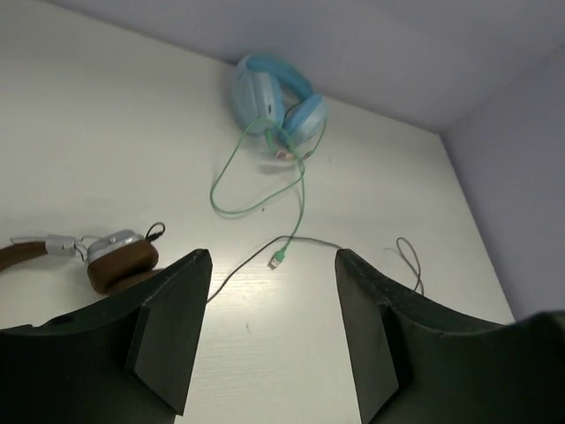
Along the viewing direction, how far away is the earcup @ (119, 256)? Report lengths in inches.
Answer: About 14.1 inches
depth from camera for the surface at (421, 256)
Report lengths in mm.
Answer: About 714 millimeters
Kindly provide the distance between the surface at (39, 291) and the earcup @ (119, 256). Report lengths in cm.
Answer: About 9.9 centimeters
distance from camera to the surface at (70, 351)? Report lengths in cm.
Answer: About 5.4 centimeters
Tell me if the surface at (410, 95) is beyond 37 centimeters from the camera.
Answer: Yes
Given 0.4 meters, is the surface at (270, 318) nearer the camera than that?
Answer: No
